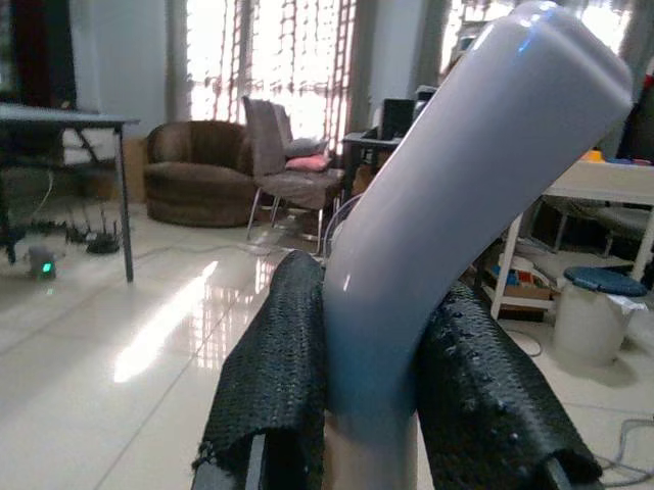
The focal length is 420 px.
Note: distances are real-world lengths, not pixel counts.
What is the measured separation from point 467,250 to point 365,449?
45 millimetres

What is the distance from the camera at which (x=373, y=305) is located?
0.072m

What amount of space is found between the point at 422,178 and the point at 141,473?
95.7 cm

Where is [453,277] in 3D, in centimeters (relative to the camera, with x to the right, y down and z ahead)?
(2.1, 0.6, 7.0)

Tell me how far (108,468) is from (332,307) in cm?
96.0

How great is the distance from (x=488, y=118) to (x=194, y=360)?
4.040ft

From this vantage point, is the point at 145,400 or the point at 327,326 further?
the point at 145,400

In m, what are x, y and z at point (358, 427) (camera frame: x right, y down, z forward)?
(0.006, 0.037, 0.081)

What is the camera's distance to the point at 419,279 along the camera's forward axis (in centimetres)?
6.9

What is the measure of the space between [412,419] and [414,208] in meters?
0.042

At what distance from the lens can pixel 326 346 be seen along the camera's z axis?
77mm

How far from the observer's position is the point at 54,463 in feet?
2.667

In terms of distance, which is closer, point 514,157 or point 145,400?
point 514,157

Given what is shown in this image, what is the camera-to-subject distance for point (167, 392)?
1031mm

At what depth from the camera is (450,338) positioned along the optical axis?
70 mm

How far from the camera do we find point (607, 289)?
127.2 cm

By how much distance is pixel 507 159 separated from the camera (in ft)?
0.207

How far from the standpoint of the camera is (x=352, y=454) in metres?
0.084

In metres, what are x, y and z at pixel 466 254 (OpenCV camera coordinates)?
(0.023, 0.003, 0.069)

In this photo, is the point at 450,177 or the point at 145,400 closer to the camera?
the point at 450,177
